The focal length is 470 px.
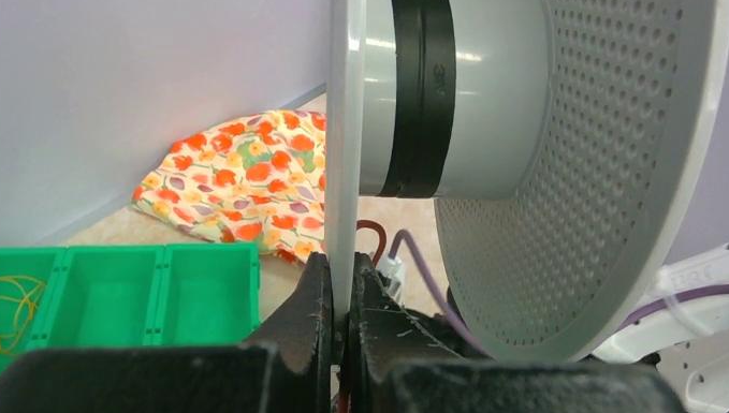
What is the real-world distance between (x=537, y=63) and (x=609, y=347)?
14.82 inches

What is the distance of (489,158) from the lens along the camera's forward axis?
0.146m

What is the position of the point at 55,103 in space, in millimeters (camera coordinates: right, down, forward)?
(-402, -134, 578)

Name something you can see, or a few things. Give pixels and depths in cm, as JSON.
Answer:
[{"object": "grey plastic spool", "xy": [567, 135], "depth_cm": 13.0}, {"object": "crumpled orange-flowered cloth", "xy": [241, 173], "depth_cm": 76.9}]

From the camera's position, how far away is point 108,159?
697 millimetres

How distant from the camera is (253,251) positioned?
62.2 centimetres

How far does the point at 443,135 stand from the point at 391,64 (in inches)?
1.05

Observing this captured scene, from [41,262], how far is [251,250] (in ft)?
0.867

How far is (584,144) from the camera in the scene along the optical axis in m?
0.123

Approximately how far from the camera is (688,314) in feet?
1.271

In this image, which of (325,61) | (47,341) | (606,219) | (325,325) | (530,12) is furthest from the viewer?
(325,61)

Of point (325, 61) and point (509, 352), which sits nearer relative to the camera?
point (509, 352)

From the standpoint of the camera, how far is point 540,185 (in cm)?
14.1

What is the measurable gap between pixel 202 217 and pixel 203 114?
0.199 metres

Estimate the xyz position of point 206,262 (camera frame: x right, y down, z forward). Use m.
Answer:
(-0.217, 0.077, 0.630)

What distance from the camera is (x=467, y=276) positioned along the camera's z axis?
0.602 ft

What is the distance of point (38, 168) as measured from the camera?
0.613m

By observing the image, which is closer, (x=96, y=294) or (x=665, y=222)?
(x=665, y=222)
